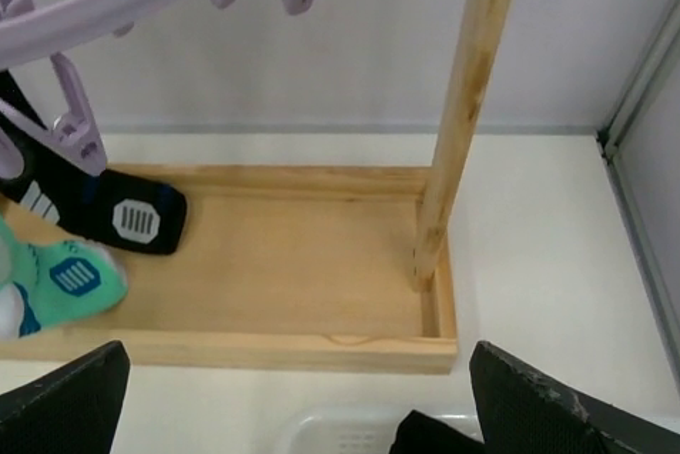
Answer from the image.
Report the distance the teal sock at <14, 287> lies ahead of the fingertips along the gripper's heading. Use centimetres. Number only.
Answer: 22
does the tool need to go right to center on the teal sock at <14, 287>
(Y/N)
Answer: N
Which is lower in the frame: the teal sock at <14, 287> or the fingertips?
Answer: the fingertips
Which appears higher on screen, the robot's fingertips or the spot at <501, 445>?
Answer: the robot's fingertips
